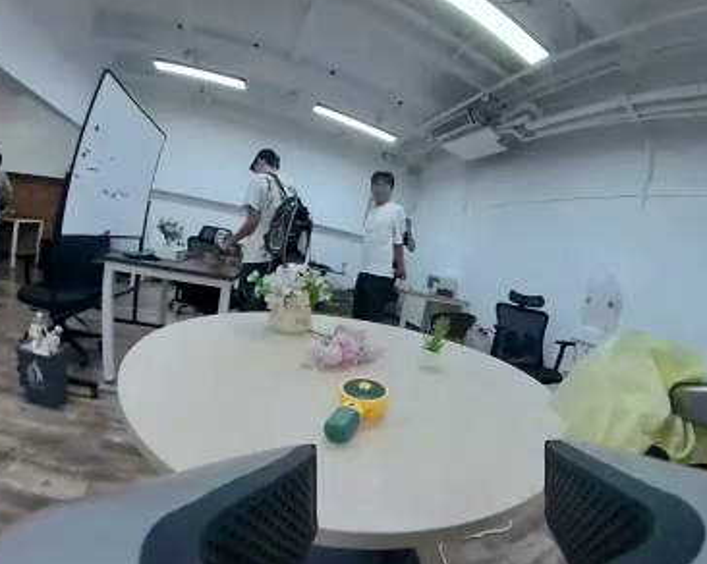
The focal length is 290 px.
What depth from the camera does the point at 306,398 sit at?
0.478 metres

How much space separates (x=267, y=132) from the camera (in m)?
4.958

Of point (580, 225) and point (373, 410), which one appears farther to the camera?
point (580, 225)

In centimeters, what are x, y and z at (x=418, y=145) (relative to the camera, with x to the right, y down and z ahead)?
(106.9, -247.9, 498.2)

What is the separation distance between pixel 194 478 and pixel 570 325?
3.216m

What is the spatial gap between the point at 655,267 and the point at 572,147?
6.063 ft

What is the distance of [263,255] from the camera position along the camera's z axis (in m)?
1.979

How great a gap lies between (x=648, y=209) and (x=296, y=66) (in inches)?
187.64

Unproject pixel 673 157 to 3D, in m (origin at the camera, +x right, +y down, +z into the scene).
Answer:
(2.858, -1.296, 1.608)

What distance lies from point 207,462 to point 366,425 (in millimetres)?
224

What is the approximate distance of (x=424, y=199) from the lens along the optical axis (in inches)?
223.69

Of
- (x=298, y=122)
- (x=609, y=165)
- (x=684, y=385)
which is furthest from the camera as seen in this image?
(x=298, y=122)

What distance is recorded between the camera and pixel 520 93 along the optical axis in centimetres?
288.6

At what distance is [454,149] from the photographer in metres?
4.214

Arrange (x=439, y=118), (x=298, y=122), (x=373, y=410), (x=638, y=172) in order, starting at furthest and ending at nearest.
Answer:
(x=298, y=122), (x=439, y=118), (x=638, y=172), (x=373, y=410)

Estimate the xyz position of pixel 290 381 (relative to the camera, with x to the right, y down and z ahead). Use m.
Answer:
(-0.121, 0.182, 0.540)

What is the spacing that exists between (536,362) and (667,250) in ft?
5.263

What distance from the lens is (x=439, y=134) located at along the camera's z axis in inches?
157.19

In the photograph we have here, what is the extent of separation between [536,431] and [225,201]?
5.318 m

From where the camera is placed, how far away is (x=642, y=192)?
1.890 meters

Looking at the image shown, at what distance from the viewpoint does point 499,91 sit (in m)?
3.027

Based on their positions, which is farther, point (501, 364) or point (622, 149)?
point (622, 149)

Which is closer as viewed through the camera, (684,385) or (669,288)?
(684,385)
